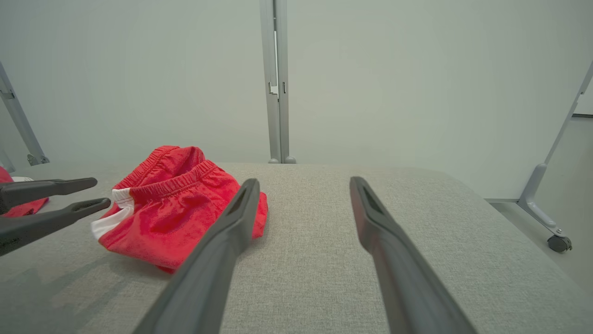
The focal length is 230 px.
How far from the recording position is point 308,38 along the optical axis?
65.1 centimetres

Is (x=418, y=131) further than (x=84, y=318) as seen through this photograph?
Yes

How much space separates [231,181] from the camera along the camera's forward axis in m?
0.292

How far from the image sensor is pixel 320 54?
26.28 inches

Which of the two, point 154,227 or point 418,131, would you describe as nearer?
point 154,227

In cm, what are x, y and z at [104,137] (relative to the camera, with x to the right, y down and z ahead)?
(-69.6, -10.5, 79.7)

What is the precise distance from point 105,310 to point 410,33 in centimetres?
83.7

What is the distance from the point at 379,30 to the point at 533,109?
579 millimetres

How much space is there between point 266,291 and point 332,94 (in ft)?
2.035

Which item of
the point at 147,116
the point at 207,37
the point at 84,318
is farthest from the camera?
the point at 147,116

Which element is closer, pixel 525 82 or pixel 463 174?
pixel 525 82

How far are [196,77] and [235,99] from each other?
0.131 m

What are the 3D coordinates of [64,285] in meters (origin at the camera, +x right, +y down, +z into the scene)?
(-0.245, 0.125, 0.223)

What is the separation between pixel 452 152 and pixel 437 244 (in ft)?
2.099

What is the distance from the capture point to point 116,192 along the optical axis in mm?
238

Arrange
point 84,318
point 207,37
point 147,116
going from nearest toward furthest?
point 84,318
point 207,37
point 147,116

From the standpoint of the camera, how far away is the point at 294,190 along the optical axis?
38.5 centimetres

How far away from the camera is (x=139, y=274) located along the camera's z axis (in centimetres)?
23.6

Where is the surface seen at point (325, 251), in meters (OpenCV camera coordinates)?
(0.033, 0.101, 0.268)

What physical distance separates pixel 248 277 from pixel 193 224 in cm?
8.1

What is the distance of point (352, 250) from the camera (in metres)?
0.270

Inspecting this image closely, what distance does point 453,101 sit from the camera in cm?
71.1

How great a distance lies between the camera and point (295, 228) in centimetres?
30.0
